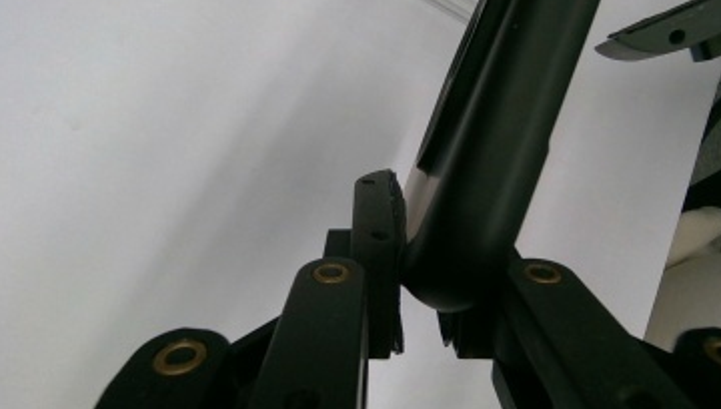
Q: If you stretched a string from the point at (637, 133) straight to the point at (133, 345), how long would it be?
A: 16.5 centimeters B: 34.2 centimeters C: 8.0 centimeters D: 70.9 centimeters
A: B
Q: If you stretched a string from the point at (235, 139) straight to the point at (499, 61), how long would it be?
A: 34.3 centimeters B: 20.0 centimeters C: 58.9 centimeters D: 101.1 centimeters
A: B
Q: If you stretched a string from the point at (121, 197) straight to the point at (309, 231), how long would it be?
A: 20.5 centimeters B: 10.0 centimeters C: 41.9 centimeters
A: B
